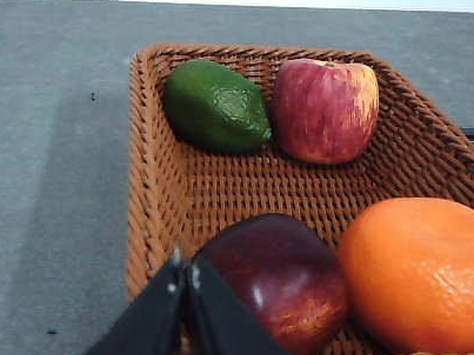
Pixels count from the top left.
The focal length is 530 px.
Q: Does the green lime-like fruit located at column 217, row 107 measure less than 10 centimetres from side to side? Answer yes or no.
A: Yes.
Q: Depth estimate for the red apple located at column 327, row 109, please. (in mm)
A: 337 millimetres.
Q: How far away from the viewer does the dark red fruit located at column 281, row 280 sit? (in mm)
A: 202 millimetres.
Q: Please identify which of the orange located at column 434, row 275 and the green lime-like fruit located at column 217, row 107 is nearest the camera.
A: The orange.
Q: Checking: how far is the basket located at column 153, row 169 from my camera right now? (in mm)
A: 263 millimetres.
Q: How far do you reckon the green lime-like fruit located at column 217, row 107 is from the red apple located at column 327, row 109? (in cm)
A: 7.0 centimetres.
